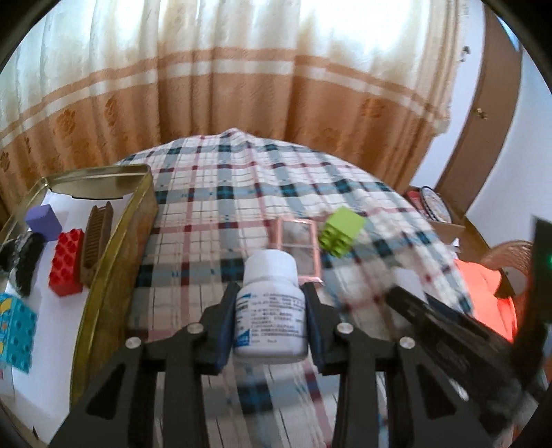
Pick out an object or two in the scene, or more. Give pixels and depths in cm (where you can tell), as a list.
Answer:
- gold tin (114, 255): 11.4 cm
- red brick (67, 263)
- blue block (15, 331)
- black brush (25, 265)
- white pill bottle (270, 310): 8.8 cm
- brown comb (96, 237): 14.7 cm

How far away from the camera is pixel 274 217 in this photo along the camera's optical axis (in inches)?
8.98

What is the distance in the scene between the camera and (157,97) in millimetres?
370

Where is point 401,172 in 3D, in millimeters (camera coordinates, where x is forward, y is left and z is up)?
(679, -511, 248)

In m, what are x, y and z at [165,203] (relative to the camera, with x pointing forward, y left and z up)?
(0.223, 0.122, 0.038)

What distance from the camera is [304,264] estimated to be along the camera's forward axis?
0.171m

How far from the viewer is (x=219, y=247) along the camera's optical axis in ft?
0.634

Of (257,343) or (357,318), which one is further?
(357,318)

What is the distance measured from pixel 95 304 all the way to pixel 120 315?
34 mm

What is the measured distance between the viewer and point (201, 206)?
0.743 feet

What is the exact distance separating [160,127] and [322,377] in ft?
1.937

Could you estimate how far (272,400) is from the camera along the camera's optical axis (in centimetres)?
11.0

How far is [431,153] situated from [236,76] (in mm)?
1018

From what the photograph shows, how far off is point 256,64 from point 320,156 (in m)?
0.283

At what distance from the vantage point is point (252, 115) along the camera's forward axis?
45.7 centimetres

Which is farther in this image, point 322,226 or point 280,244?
point 322,226

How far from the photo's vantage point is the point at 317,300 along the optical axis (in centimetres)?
9.7

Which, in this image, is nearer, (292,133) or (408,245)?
(408,245)
